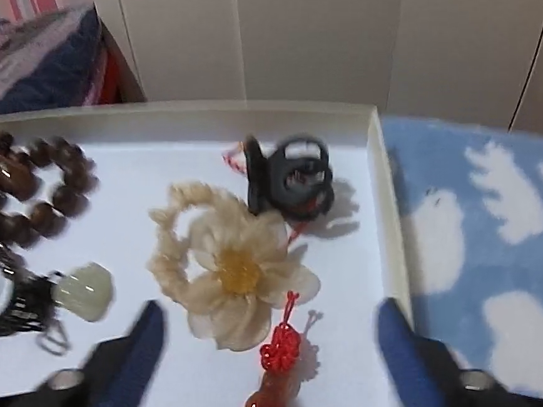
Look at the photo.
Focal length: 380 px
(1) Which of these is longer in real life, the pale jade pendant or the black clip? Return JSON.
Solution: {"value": "black clip"}
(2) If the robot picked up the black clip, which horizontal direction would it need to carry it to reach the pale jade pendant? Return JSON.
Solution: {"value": "left"}
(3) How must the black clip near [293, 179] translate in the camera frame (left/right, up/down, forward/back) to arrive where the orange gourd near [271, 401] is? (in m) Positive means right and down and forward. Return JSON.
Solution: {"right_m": -0.012, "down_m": 0.099, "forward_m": -0.048}
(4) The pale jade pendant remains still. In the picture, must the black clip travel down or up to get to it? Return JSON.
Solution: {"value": "down"}
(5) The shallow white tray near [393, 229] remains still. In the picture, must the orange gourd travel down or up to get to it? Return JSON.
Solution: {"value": "up"}
